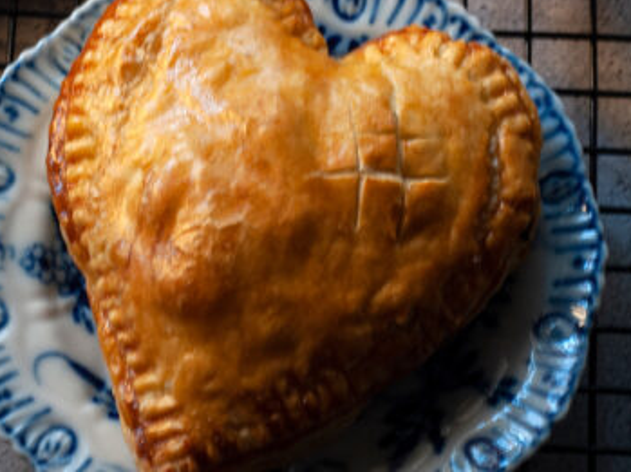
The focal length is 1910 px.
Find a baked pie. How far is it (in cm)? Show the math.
Location: (279, 208)
Endpoints: (109, 360), (481, 46)
Size in pixels = √((481 - 109)² + (360 - 46)²) = 487 px
Real size ≈ 11.2 cm
Depth = focal length · real size / size in pixels = 1910 · 11.2 / 487 = 43.9 cm
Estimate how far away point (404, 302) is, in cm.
43.3
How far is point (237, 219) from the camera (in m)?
0.431
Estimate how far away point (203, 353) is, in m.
0.429
